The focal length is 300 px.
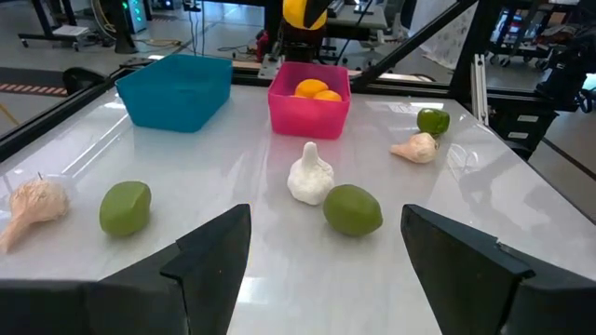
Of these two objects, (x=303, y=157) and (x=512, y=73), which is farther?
(x=512, y=73)

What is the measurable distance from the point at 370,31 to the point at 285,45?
2.026 feet

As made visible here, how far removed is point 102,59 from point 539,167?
12.953 feet

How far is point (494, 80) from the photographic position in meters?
3.194

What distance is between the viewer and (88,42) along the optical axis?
333.9cm

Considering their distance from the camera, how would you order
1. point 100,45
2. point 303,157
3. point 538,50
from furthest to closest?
point 538,50
point 100,45
point 303,157

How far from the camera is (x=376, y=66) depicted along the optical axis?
645 millimetres

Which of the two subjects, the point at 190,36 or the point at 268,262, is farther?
the point at 190,36

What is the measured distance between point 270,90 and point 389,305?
0.331 metres

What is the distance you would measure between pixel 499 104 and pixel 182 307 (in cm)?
78.9

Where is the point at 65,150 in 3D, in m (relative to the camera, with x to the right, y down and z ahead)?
(-0.314, -0.027, 0.400)

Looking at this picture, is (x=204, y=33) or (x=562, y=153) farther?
(x=204, y=33)

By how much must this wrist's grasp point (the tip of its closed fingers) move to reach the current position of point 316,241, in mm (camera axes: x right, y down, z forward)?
(6, 52, 193)

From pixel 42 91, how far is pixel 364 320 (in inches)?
118.18

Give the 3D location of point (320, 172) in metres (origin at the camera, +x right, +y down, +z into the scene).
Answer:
(0.023, 0.002, 0.338)

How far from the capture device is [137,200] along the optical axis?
28.4 cm

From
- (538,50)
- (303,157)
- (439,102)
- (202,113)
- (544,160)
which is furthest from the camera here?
(538,50)

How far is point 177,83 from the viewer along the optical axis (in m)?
0.592

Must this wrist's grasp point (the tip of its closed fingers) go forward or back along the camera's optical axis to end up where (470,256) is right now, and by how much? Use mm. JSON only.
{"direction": "back", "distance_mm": 39}

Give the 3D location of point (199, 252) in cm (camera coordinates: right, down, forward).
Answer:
(-2.3, 1.9, 7.0)

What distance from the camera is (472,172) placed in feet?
1.402

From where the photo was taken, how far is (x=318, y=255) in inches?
11.37

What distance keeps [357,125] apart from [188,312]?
49.3cm

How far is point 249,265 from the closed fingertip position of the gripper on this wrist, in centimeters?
18.7

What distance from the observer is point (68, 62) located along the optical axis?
113.01 inches

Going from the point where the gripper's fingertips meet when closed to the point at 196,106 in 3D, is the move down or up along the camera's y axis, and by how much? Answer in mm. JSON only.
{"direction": "up", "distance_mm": 114}

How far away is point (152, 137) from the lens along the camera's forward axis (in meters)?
0.443
